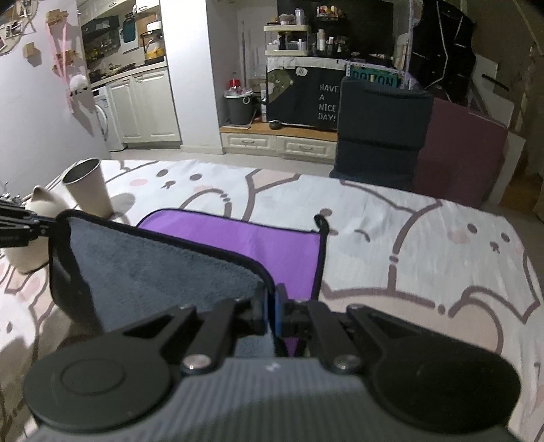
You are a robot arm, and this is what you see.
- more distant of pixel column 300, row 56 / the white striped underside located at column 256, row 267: Not in frame
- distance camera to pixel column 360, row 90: 31.4 inches
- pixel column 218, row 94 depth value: 73.6 inches
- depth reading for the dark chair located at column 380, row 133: 35.4 inches
